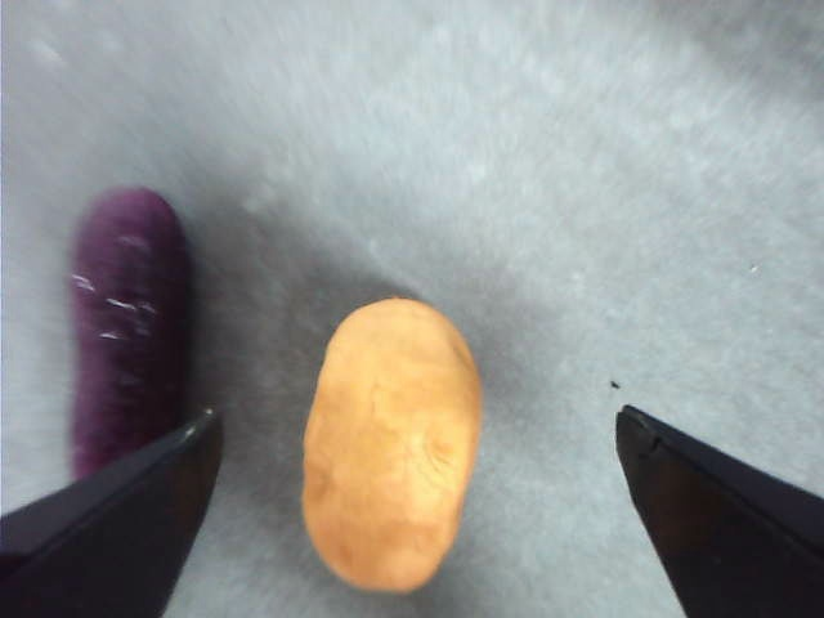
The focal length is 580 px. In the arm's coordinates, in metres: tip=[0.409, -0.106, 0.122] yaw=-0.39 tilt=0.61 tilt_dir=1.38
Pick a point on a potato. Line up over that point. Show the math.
Potato: pixel (392, 442)
Spot straight below the gripper: (447, 435)
Offset right in the image ≈ -0.016 m
Offset up in the image ≈ -0.002 m
Image right, in the arm's axes = (cos(yaw), sin(yaw)) = (cos(-0.39), sin(-0.39)) = (0.925, -0.380)
Image up, in the arm's axes = (-sin(yaw), cos(yaw)) = (0.380, 0.925)
Move = offset right · image right + offset up · image up = -0.016 · (0.925, -0.380) + (-0.002) · (0.380, 0.925) = (-0.016, 0.004) m
Target = tip + move = (0.409, -0.106) + (-0.016, 0.004) = (0.393, -0.102) m
Distance to move = √((-0.016)² + 0.004²) = 0.016 m
Lined up before moving (within 0.02 m)? 0.016 < 0.02, so yes
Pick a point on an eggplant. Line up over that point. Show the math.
Eggplant: pixel (125, 330)
Spot straight below the gripper: (447, 435)
Offset right in the image ≈ -0.123 m
Offset up in the image ≈ 0.040 m
Image right, in the arm's axes = (cos(yaw), sin(yaw)) = (cos(-0.39), sin(-0.39)) = (0.925, -0.380)
Image up, in the arm's axes = (-sin(yaw), cos(yaw)) = (0.380, 0.925)
Move = offset right · image right + offset up · image up = -0.123 · (0.925, -0.380) + 0.040 · (0.380, 0.925) = (-0.099, 0.084) m
Target = tip + move = (0.409, -0.106) + (-0.099, 0.084) = (0.310, -0.022) m
Distance to move = √((-0.099)² + 0.084²) = 0.130 m
Lined up before moving (within 0.02 m)? 0.130 ≥ 0.02, so no
